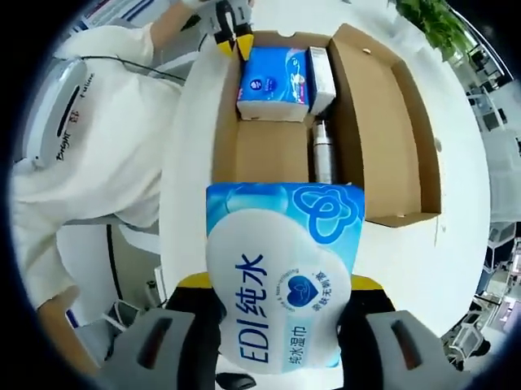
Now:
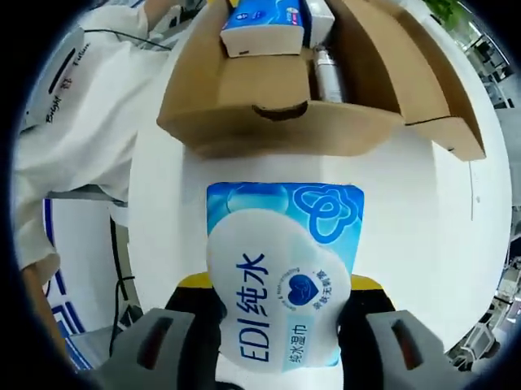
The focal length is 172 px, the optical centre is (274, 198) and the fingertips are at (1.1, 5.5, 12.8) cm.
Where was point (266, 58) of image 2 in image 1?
[273, 125]
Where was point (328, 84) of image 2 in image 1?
[322, 166]
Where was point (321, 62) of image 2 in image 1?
[319, 142]
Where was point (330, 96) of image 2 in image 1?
[322, 177]
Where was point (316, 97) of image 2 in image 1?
[312, 172]
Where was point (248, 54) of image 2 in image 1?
[258, 119]
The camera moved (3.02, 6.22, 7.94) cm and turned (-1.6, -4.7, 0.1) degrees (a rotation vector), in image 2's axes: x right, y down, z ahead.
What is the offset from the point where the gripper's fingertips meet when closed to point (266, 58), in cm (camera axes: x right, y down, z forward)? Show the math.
Same point in image 1: (273, 125)
Lens distortion: too large to triangulate
Depth ≈ 17.1 cm
Right of the camera ≈ -1.0 cm
Down from the camera ≈ -18.7 cm
Offset = (right, down, depth) - fingertips = (-1.0, -18.7, 17.1) - (1.1, 5.5, 12.8) = (-2.1, -24.2, 4.3) cm
If I closed now, would that point be between the fingertips? no
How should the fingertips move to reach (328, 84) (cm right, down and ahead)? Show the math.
Same point in image 1: (322, 166)
Lens distortion: too large to triangulate
Depth ≈ 13.5 cm
Right of the camera ≈ 5.3 cm
Down from the camera ≈ -11.1 cm
Offset = (right, down, depth) - fingertips = (5.3, -11.1, 13.5) - (1.1, 5.5, 12.8) = (4.2, -16.6, 0.7) cm
If I closed now, would that point be between the fingertips? no
